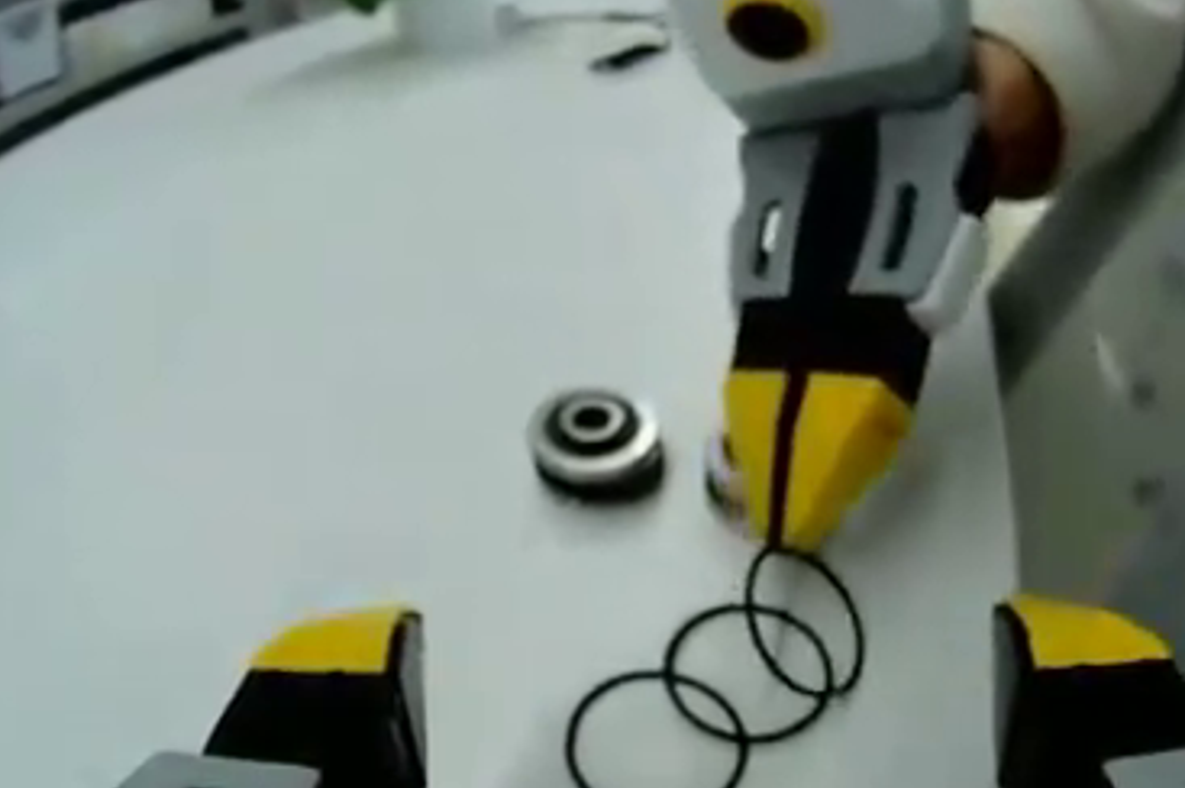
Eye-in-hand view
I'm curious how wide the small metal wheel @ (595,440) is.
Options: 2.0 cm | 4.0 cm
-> 4.0 cm
